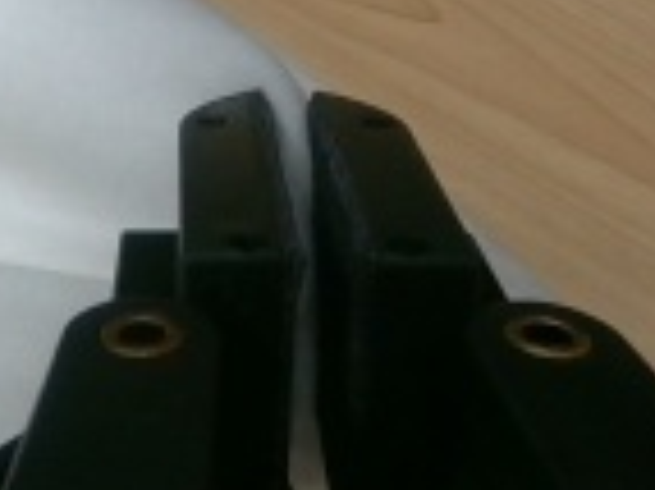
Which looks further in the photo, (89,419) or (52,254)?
(52,254)

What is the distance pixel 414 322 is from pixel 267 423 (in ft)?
0.048

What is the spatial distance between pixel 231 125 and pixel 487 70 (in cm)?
11.7

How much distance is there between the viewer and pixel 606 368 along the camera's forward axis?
72mm

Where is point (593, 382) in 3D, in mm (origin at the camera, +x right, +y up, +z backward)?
(17, -9, -70)

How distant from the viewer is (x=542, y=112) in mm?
206

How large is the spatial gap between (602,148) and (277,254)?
5.45 inches

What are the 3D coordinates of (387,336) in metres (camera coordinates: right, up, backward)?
(0.004, -0.007, -0.081)

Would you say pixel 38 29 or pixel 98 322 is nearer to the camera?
pixel 98 322

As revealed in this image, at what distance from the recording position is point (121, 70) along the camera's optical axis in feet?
0.423

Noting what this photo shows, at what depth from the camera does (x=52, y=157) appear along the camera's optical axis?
135 mm

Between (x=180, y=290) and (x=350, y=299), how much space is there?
0.014 metres

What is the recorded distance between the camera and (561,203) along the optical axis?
19.7 cm

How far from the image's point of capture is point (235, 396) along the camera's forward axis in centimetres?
8.2

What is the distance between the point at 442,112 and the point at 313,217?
0.101 meters

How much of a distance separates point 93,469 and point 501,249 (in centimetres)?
14.0

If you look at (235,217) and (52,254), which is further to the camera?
(52,254)

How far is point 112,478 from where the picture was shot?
0.058 meters

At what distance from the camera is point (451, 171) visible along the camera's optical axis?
197mm

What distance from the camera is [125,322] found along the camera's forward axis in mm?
73

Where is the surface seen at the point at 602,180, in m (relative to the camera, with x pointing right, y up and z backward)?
(0.052, 0.013, -0.200)
